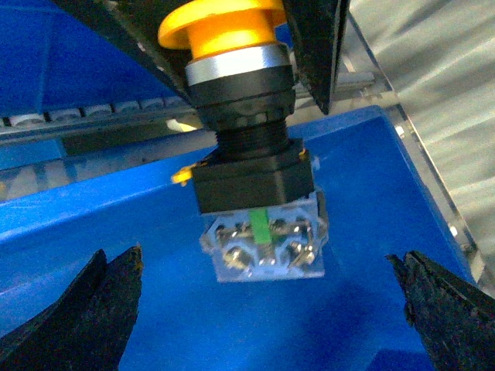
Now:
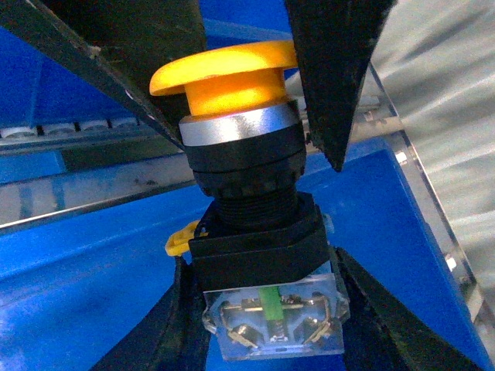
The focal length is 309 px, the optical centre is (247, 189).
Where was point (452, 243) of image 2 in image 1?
[453, 212]
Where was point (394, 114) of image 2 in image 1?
[390, 89]
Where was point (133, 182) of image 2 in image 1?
[140, 161]
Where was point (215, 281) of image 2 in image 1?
moved
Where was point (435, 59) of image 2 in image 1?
[429, 30]
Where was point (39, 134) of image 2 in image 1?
[46, 121]
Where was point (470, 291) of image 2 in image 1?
[472, 257]
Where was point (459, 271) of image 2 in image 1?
[460, 239]
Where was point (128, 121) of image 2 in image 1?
[130, 105]
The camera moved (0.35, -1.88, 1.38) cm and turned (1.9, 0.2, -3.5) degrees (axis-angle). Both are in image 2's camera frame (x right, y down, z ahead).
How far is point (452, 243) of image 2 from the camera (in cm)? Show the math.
Same point in image 1: (453, 212)
Lens distortion: small
Corrected for the turn = (453, 212) rotated by (-1.9, -0.2, 3.5) degrees = (450, 235)
Parallax in y = 235 - 243 = -8 px, too small to triangulate
Estimated depth: about 76.7 cm
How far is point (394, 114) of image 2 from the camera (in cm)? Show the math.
Same point in image 1: (390, 89)
Lens distortion: small
Corrected for the turn = (390, 89) rotated by (-1.9, -0.2, 3.5) degrees = (393, 109)
Parallax in y = 109 - 114 = -5 px, too small to triangulate
Estimated depth: about 79.8 cm
